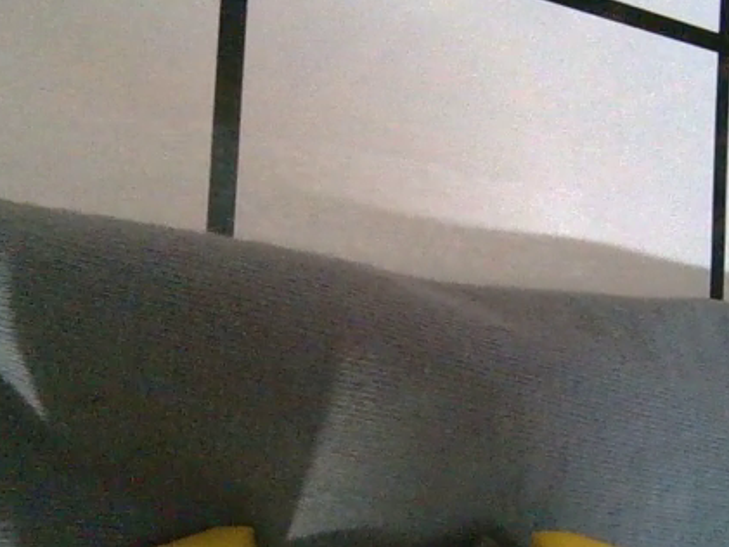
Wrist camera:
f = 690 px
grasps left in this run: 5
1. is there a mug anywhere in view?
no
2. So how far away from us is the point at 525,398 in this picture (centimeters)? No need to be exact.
10 cm
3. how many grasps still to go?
5 grasps
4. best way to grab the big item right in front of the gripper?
Pinch a raised fold between the fingertips and lift slowly so it doesn't slip.
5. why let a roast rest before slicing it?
Resting helps the meat hold on to its juices when you cut it.
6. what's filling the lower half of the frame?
grey fabric
